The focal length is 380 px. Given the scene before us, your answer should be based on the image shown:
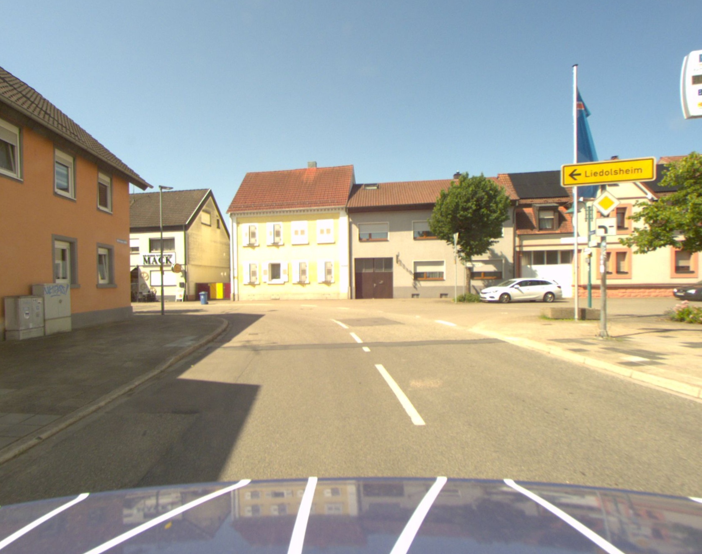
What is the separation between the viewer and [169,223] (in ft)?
102

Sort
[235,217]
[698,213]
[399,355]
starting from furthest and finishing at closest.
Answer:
[235,217] > [698,213] > [399,355]

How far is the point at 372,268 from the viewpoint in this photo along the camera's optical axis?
29877 mm

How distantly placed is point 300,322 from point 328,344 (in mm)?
5747

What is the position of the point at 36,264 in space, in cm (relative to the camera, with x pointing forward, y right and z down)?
(993, -890, -35)

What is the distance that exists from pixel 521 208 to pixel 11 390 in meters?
30.6

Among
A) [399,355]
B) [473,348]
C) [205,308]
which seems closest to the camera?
[399,355]

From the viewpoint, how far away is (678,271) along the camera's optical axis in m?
27.5

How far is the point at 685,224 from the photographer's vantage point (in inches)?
507

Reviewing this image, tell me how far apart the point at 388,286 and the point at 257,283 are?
10499mm

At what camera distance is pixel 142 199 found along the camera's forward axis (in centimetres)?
3508

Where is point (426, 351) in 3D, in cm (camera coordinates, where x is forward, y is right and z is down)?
(911, 170, 175)

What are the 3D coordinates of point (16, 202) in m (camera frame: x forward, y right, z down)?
(9.23, -8.78, -1.96)

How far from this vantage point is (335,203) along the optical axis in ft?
98.3

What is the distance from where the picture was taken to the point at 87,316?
40.0ft

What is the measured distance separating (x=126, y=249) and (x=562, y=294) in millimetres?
23539

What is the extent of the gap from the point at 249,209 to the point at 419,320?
19926mm

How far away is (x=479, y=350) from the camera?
9.30 meters

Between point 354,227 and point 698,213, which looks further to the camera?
point 354,227

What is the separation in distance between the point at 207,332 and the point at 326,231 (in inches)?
750

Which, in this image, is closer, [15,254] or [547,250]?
[15,254]

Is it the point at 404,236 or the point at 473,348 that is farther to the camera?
the point at 404,236

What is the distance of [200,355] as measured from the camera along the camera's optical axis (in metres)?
8.73
